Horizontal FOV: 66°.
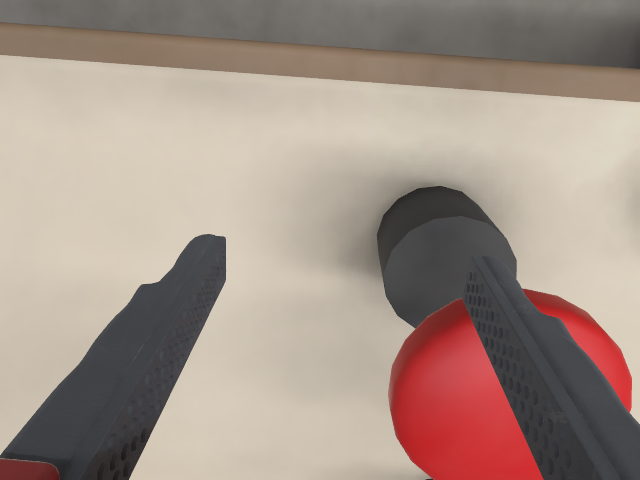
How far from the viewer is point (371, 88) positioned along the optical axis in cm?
36.2

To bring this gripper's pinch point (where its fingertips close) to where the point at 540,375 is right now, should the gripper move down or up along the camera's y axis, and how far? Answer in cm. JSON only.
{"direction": "down", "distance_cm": 1.9}

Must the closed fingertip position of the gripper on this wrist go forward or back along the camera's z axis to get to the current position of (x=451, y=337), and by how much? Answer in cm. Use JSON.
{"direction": "forward", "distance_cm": 3.3}

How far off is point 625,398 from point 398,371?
3.69 inches

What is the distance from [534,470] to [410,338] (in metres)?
0.078

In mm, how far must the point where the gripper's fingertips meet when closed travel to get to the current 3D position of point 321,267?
249

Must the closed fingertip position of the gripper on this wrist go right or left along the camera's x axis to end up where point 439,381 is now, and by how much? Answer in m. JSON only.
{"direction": "right", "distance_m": 0.040}

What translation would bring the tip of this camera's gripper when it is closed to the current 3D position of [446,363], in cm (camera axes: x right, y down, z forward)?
(4.2, 4.0, 3.3)

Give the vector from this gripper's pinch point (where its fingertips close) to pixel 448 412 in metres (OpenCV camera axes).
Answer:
(0.045, 0.062, 0.039)

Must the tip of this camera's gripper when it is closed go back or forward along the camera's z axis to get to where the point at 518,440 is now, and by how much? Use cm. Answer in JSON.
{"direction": "forward", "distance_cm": 4.1}

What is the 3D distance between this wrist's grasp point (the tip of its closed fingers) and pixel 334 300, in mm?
263

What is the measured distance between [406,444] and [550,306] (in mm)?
87

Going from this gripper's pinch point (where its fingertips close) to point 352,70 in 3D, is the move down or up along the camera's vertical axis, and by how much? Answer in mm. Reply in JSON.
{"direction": "up", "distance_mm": 132}

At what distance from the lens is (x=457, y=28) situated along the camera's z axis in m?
1.164

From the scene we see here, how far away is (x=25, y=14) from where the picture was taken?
119.0 centimetres

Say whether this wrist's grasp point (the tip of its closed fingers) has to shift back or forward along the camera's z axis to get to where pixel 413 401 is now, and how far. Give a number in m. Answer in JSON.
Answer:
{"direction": "forward", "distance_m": 0.042}

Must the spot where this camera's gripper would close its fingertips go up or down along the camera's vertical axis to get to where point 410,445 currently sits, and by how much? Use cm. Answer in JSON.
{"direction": "down", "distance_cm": 8.2}

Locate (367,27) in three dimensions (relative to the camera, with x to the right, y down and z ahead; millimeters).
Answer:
(112, -502, 1171)

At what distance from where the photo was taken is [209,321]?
17.34 inches

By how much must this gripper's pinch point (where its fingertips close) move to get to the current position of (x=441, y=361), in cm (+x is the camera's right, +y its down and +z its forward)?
(4.1, 4.0, 3.4)
